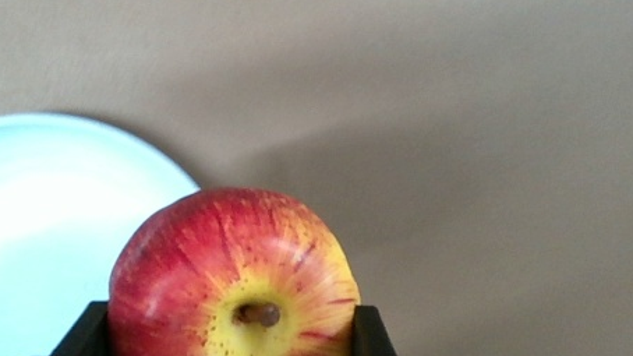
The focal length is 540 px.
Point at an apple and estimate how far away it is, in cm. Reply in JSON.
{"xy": [236, 289], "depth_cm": 13.5}
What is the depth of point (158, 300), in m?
0.132
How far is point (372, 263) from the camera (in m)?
0.312
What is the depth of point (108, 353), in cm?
14.8
